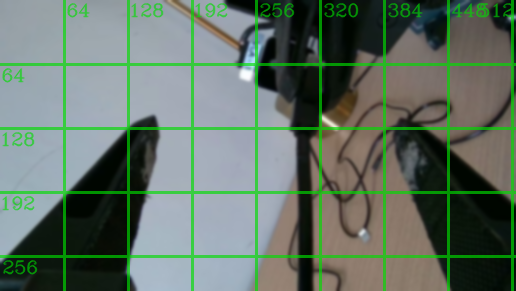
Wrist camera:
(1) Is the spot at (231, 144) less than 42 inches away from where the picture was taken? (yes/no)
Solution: Yes
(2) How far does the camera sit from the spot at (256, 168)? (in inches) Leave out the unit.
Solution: 22.4
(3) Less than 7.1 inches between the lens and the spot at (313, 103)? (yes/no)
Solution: Yes
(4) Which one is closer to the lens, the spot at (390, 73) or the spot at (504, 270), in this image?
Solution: spot at (504, 270)
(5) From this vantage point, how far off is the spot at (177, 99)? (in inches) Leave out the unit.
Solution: 21.0
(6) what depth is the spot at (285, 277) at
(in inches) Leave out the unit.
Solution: 18.5
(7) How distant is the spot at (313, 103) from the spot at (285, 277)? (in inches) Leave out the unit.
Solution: 15.5
